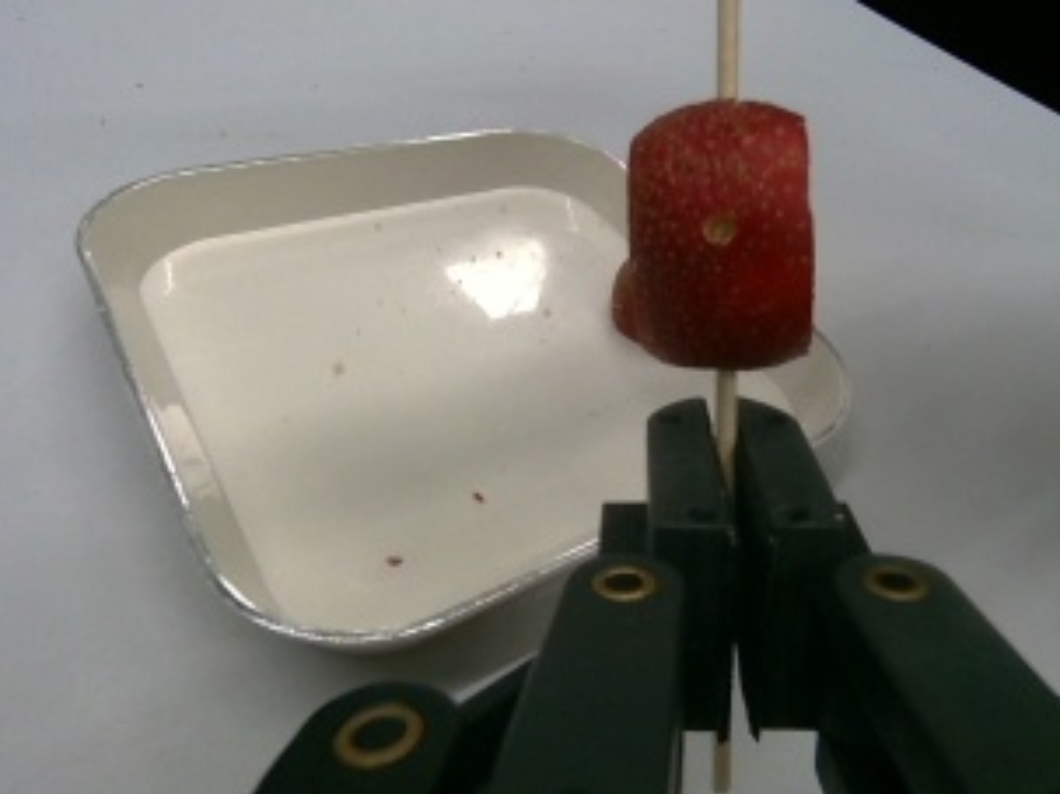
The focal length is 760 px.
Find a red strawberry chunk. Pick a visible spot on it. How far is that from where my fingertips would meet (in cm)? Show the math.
Where the fingertips would meet: at (702, 470), depth ≈ 11.4 cm
Red strawberry chunk: at (711, 299), depth ≈ 7.9 cm
Ahead = object depth - fingertip depth = 7.9 - 11.4 = -3.5 cm
Right of the fingertips ≈ -0.2 cm
Down from the fingertips ≈ -2.0 cm
Distance = √(ahead² + right² + down²) = √((-3.5)² + (-0.2)² + (-2.0)²) = 4.0 cm
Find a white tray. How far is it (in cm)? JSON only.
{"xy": [397, 390], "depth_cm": 18.0}
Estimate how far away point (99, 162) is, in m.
0.224
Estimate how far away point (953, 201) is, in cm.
32.2
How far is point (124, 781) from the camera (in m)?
0.116
